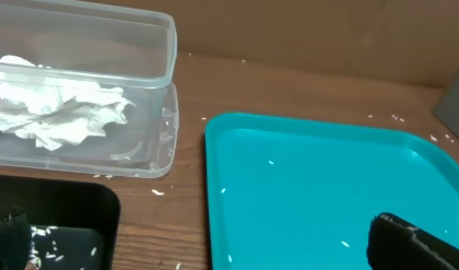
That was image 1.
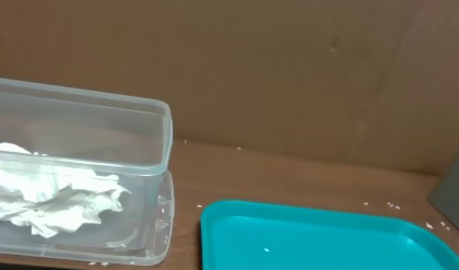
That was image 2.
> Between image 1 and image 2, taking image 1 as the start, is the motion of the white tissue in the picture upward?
no
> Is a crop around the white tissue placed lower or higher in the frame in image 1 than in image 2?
higher
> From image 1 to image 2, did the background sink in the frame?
yes
